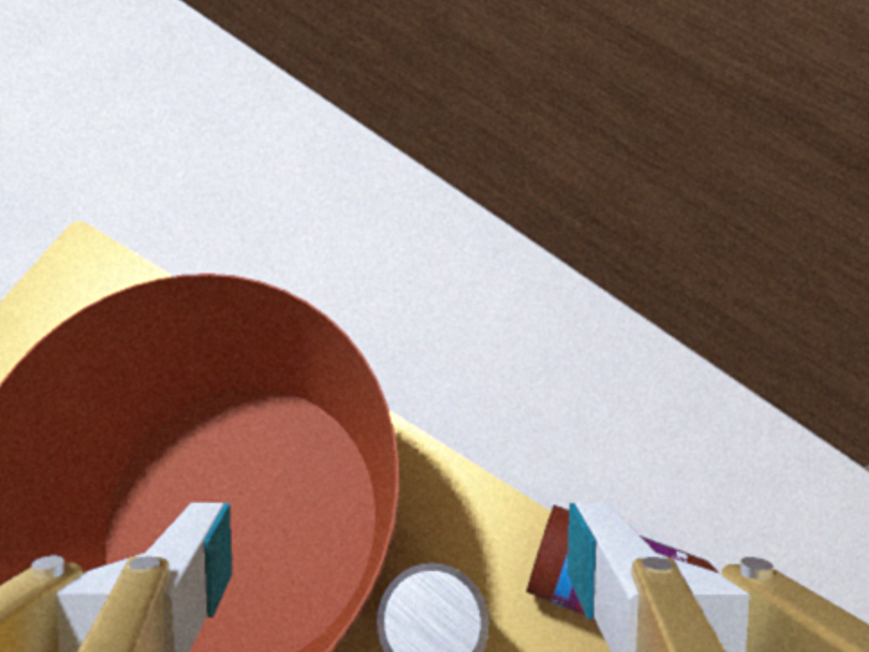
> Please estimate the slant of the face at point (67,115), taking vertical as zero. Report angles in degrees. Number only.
90
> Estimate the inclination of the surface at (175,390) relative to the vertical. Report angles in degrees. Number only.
17
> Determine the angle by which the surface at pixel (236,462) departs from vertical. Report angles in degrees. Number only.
90
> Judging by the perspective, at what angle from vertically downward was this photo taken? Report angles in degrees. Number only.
24
